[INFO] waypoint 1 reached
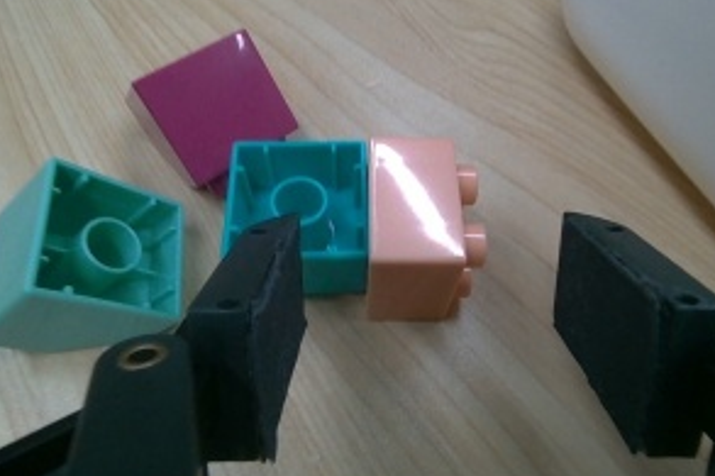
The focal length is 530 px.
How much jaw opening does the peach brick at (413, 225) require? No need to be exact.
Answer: 1 in
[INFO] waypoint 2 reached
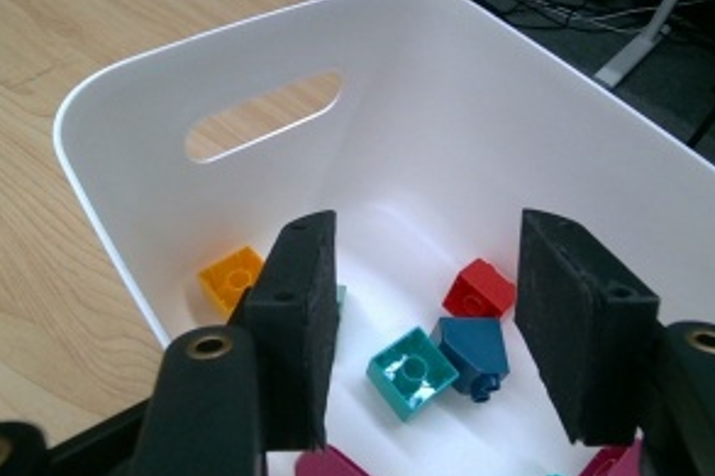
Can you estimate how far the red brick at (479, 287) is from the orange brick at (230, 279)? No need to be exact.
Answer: 5 in
